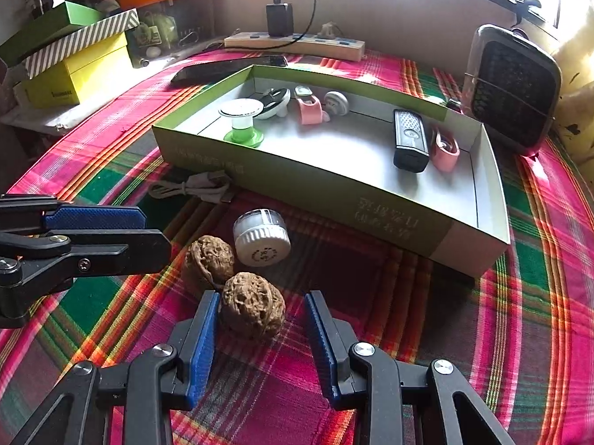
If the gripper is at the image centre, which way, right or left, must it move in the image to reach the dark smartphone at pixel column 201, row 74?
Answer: Left.
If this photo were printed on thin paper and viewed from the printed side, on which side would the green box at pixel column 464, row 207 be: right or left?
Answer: Right.
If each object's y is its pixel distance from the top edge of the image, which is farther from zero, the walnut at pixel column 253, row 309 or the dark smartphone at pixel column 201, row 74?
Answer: The walnut.
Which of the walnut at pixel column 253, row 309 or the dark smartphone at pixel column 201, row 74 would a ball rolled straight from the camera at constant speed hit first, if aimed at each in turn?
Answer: The walnut.
